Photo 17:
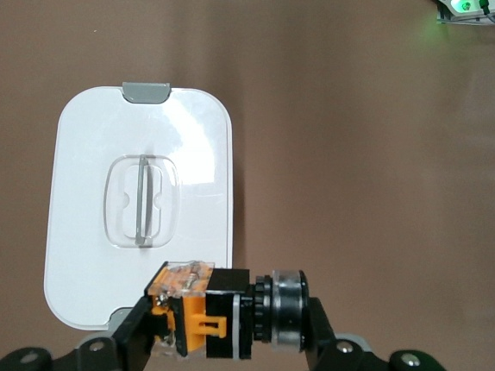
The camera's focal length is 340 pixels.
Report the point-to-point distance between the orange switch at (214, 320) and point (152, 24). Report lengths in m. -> Roughly 0.672 m.
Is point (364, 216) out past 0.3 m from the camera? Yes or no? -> Yes.
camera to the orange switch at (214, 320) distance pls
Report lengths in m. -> Roughly 0.128 m.
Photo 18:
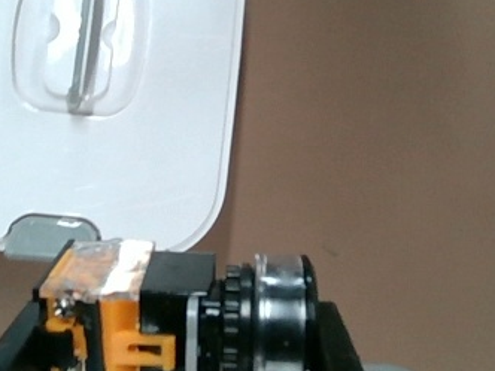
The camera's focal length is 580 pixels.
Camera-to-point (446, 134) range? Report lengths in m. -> Roughly 0.624 m.
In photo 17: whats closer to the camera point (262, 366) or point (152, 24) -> Point (262, 366).
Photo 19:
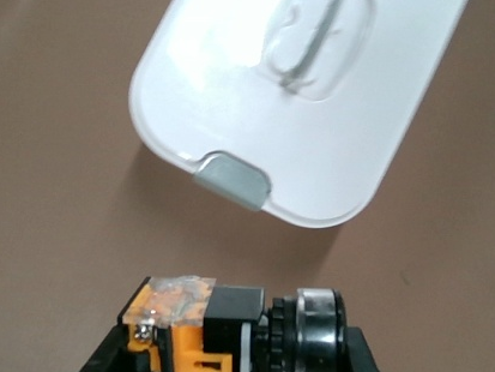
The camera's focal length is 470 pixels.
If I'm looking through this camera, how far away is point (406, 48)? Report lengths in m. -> Roughly 0.427 m.
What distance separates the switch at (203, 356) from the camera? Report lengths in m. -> Roughly 0.131 m.
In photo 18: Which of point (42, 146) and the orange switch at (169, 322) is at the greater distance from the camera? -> Point (42, 146).
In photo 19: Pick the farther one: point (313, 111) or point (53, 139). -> Point (53, 139).
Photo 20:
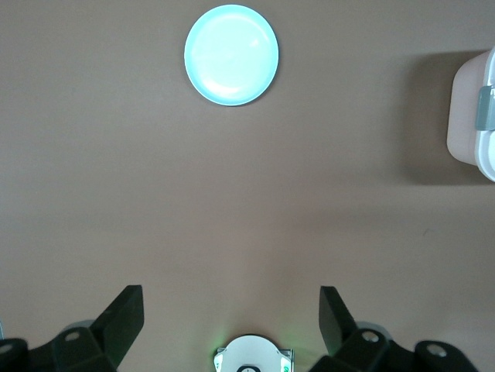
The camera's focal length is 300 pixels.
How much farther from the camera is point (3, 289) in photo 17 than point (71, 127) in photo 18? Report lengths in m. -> 0.138 m.
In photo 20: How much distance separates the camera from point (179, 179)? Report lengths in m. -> Roughly 0.659 m.
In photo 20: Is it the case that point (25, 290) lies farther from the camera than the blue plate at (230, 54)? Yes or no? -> Yes.
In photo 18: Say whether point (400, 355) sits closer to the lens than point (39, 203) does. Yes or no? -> No.
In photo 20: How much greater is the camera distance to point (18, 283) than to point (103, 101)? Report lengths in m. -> Roughly 0.108 m.
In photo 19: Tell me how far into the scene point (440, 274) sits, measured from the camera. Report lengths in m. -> Roughly 0.578 m.
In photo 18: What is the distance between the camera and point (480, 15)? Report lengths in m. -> Roughly 0.633 m.
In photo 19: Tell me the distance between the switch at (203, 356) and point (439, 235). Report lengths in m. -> Roughly 0.517 m.
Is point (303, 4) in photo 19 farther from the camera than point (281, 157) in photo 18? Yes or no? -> No.
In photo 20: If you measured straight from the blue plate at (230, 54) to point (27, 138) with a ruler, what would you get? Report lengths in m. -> Roughly 0.490 m.
